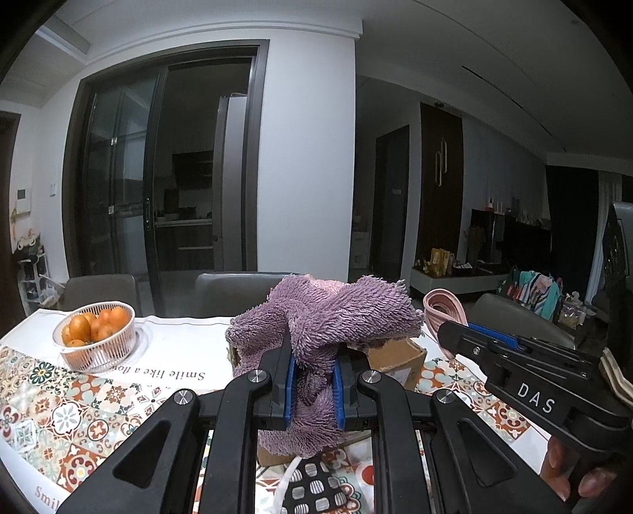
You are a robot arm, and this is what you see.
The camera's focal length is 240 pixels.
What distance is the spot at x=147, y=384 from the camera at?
About 35.3 centimeters from the camera.

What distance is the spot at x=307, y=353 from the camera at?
About 8.6 centimeters from the camera.

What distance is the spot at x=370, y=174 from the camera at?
About 347.8 centimeters from the camera.

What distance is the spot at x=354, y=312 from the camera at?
About 9.1 centimeters from the camera.

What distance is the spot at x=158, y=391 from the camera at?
About 34.5 centimeters from the camera.

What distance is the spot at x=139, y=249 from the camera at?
About 136.2 centimeters from the camera.

